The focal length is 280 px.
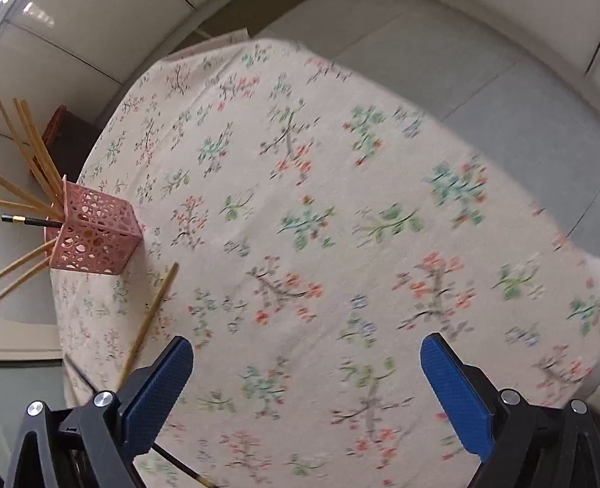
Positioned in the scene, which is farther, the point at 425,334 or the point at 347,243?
the point at 347,243

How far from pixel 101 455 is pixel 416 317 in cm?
17.3

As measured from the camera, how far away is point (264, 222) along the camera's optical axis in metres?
0.221

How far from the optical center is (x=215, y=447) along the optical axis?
0.671 ft

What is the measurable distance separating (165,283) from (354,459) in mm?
228

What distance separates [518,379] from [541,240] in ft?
0.302

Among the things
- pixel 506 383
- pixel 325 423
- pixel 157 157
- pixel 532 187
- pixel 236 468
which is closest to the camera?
pixel 506 383

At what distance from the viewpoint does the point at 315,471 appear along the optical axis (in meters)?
0.166

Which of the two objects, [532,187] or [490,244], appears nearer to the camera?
[490,244]

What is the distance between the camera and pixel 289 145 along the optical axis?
22.5 cm

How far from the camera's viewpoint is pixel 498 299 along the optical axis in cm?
14.3

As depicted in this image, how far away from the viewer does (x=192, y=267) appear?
9.62 inches

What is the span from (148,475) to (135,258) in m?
0.289

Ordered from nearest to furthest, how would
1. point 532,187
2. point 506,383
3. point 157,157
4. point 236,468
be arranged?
point 506,383
point 236,468
point 157,157
point 532,187

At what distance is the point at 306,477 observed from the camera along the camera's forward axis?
16.8 cm

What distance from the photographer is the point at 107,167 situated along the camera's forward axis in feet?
1.135

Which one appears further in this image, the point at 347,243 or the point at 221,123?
the point at 221,123

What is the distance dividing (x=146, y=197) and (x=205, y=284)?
14.7cm

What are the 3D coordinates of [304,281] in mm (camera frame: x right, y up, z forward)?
(3, -26, 199)

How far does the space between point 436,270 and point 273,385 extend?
142 millimetres

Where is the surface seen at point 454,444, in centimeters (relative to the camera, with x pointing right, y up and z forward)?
(10.3, -13.3, 13.3)

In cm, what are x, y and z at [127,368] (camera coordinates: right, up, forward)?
(-20.4, -14.1, 26.3)

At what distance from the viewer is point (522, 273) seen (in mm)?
139
